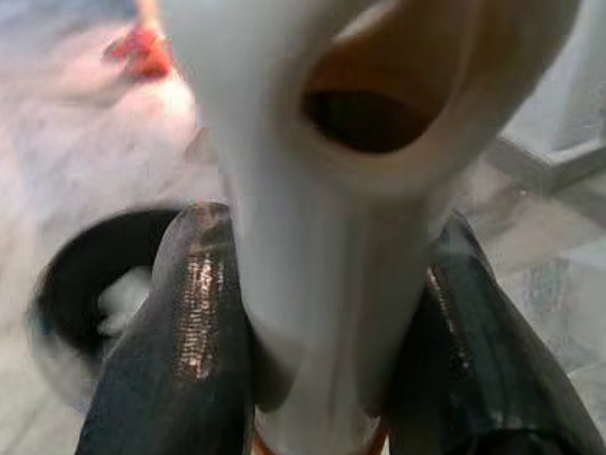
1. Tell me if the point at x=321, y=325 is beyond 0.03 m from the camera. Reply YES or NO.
YES
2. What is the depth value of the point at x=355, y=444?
0.086 m
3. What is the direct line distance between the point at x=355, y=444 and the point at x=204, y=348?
0.034 m
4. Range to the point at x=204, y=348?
0.063 m
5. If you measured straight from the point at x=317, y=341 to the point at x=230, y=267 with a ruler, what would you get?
0.014 m
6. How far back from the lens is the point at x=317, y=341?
0.066 m
